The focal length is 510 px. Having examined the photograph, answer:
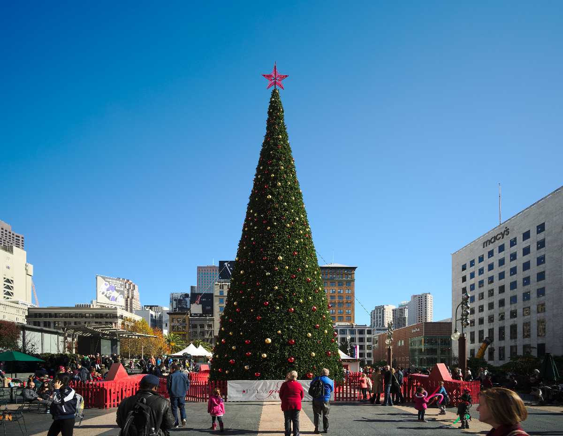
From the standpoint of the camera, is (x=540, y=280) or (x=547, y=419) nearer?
(x=547, y=419)

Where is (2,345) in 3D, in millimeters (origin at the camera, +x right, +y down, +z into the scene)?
(-37294, 16969, 68250)

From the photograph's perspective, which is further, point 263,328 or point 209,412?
point 263,328

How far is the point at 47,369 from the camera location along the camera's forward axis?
34.8m

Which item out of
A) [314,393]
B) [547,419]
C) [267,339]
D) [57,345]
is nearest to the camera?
[314,393]

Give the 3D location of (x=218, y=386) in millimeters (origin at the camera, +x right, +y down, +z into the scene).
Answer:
(-2693, 7177, 21781)

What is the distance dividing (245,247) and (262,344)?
460 cm

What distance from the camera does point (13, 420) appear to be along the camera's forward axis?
1709 centimetres

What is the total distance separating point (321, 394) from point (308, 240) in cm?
1127

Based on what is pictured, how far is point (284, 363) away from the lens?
22.3 m

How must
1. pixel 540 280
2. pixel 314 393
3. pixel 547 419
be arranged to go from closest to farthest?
pixel 314 393
pixel 547 419
pixel 540 280

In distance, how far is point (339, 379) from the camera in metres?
23.9

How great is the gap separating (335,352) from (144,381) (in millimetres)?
17885

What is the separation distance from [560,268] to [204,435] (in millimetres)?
65730

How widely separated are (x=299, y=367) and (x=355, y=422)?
5.85 meters

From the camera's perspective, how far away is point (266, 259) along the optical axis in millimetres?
23641

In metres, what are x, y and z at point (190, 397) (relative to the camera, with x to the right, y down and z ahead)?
(-4.26, 8.35, 23.81)

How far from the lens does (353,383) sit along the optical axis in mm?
24875

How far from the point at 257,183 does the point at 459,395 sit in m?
13.3

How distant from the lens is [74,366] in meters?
27.6

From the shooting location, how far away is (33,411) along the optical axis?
2086cm

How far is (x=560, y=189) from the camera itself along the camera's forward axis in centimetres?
6825

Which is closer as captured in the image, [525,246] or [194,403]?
[194,403]
